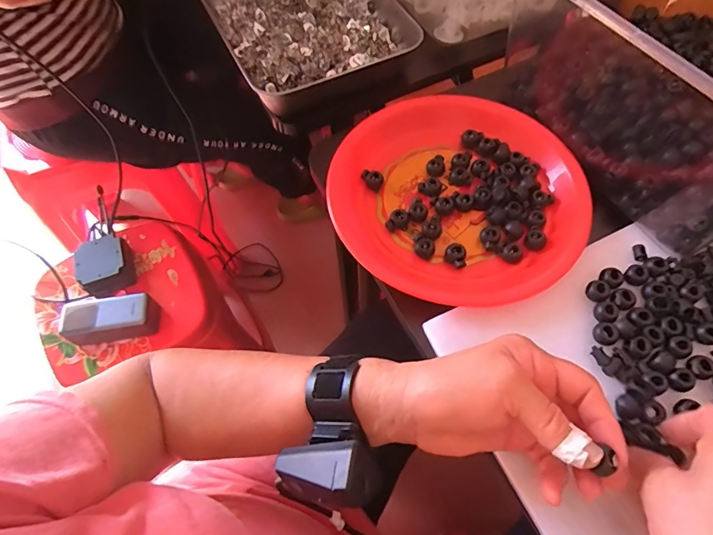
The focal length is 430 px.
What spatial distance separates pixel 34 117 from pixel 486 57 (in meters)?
0.680

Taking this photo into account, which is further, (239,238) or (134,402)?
(239,238)

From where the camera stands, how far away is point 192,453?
349mm

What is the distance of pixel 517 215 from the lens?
0.390m

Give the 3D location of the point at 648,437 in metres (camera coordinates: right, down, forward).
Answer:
(0.200, 0.117, 0.296)

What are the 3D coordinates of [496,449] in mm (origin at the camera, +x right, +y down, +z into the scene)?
(94, 123, 290)

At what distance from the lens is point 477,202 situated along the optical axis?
39.5 cm

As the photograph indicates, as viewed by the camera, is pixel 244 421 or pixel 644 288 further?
pixel 644 288

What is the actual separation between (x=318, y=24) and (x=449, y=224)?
1.022ft

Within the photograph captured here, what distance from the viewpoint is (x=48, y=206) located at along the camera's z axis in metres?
0.854

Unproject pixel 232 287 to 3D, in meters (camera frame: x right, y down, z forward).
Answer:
(-0.333, 0.053, 1.159)

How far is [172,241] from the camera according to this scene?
75.9 centimetres

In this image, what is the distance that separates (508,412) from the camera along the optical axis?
0.250 m

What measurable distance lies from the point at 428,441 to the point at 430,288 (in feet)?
0.420

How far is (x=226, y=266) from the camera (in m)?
1.105

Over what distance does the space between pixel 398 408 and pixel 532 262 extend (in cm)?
18.9

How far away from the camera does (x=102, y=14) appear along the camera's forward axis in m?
0.665

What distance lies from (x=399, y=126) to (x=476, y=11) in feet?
0.688

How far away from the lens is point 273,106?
1.464 feet

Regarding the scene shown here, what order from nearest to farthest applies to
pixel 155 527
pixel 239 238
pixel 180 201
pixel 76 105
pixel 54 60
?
pixel 155 527 < pixel 54 60 < pixel 76 105 < pixel 239 238 < pixel 180 201

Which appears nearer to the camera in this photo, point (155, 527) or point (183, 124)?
point (155, 527)

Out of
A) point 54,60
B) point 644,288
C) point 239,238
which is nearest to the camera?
point 644,288

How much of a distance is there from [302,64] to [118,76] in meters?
0.380
